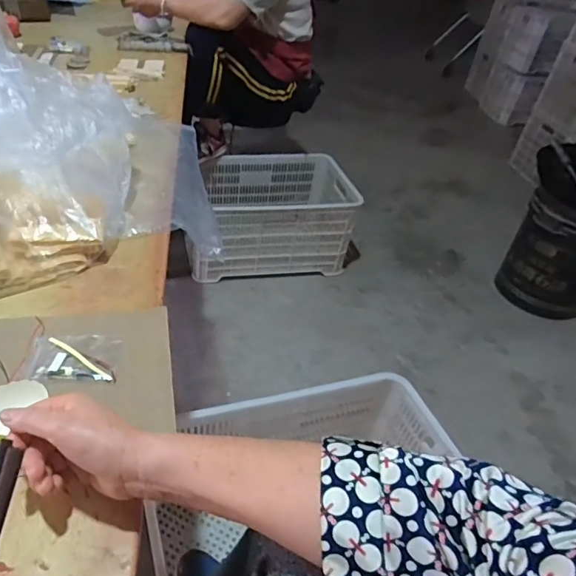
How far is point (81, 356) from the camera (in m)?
0.521
